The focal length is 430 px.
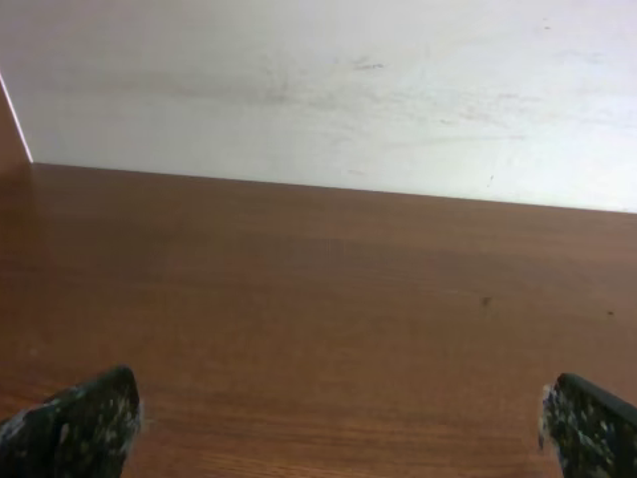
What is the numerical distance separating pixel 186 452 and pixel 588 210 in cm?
58.3

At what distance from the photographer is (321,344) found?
0.35m

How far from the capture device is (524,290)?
1.364 ft

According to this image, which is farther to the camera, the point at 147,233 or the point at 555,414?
the point at 147,233

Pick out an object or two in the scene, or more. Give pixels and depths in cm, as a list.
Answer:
- pale wall (392, 92): 55.7 cm

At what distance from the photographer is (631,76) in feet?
1.62

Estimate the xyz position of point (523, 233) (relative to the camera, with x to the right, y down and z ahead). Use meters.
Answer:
(0.256, -0.008, 0.519)

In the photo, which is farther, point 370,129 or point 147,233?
point 370,129

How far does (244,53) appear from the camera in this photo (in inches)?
22.33

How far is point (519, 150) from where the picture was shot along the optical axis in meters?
0.56

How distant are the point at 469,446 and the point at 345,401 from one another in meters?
0.09

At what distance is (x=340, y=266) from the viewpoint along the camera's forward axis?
1.479 ft

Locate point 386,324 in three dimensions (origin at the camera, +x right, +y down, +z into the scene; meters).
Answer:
(0.060, 0.074, 0.371)

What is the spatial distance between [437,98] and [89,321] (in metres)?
0.46

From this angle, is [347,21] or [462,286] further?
[347,21]

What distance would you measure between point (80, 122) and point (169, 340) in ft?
1.48

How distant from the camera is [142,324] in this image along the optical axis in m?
0.37

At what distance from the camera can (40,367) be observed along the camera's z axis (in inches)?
13.08
